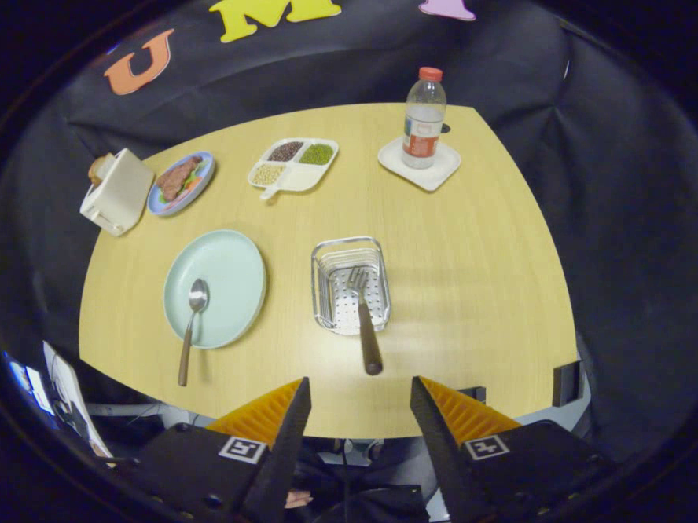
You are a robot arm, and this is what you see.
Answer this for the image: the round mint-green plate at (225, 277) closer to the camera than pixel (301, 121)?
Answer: Yes
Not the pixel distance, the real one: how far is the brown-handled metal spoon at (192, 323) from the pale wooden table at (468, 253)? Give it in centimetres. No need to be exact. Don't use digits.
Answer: Forty-two centimetres
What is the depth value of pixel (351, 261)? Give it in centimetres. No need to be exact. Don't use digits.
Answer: Thirty-one centimetres
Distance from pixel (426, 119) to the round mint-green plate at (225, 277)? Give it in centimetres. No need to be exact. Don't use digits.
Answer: Forty-one centimetres
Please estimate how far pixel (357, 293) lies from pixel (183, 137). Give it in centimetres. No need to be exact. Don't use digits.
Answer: Ninety-three centimetres
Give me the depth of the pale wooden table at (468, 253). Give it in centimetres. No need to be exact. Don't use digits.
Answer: Thirty-four centimetres
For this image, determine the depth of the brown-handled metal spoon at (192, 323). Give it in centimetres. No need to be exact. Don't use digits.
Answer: Thirty-one centimetres
